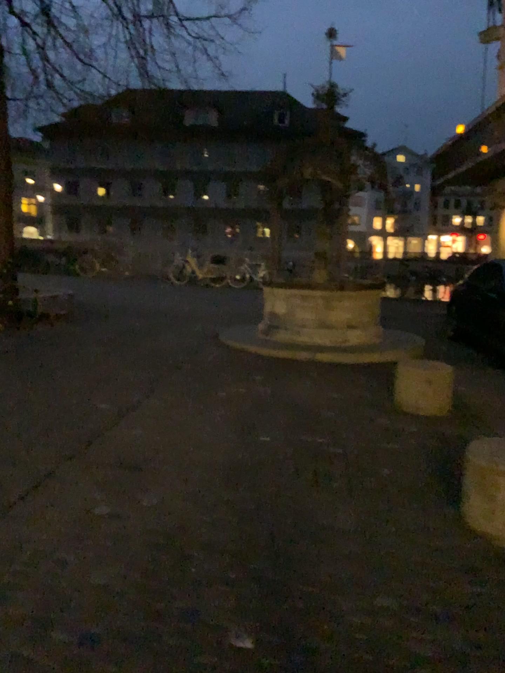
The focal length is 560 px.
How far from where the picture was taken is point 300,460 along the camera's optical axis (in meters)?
3.66

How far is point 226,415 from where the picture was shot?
4.54 m

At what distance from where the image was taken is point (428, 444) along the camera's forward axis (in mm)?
4078

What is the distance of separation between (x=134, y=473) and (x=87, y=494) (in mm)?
365

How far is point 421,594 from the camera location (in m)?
2.23

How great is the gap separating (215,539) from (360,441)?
1769mm

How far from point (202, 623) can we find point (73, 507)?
111cm

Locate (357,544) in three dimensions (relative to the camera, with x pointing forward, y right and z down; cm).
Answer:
(261, 49, 100)

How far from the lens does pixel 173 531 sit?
2.63 m

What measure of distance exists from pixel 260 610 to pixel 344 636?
12.5 inches

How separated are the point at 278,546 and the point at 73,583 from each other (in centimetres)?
89

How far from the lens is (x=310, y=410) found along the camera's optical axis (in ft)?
15.8

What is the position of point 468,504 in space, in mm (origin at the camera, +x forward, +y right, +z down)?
(2758, 1061, 860)

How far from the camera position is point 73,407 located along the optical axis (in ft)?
14.7

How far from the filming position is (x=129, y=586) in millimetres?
2188

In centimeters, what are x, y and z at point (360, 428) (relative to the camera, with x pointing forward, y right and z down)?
(438, 85, 77)

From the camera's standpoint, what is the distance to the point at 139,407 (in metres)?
4.61
